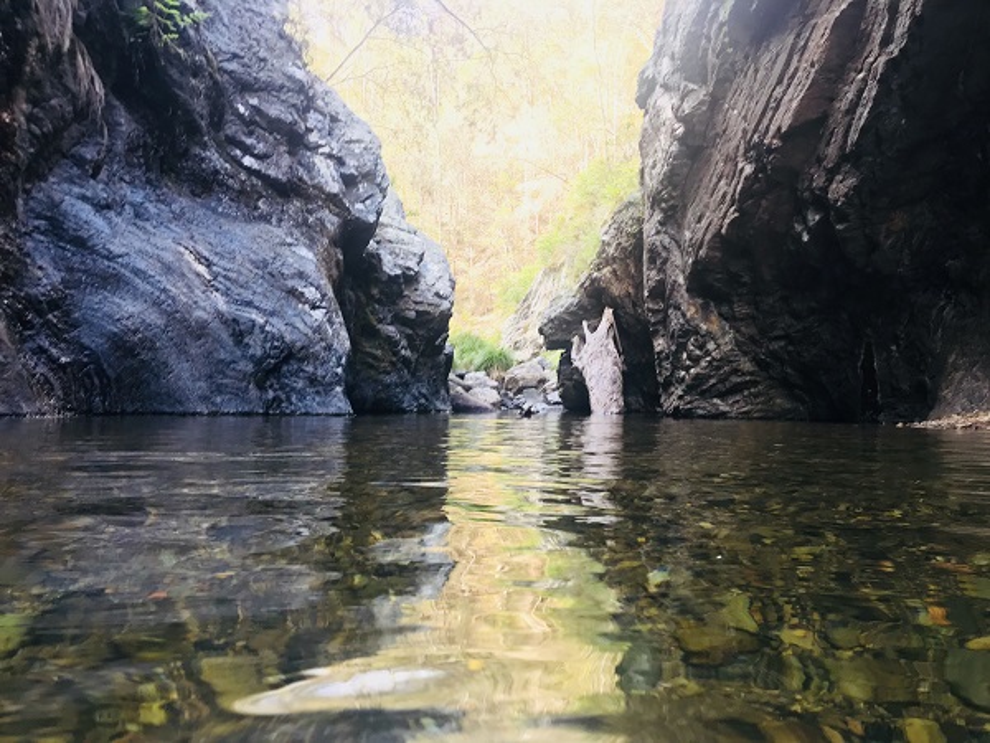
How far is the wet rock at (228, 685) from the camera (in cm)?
82.4
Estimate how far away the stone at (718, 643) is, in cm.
97.8
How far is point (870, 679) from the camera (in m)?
0.850
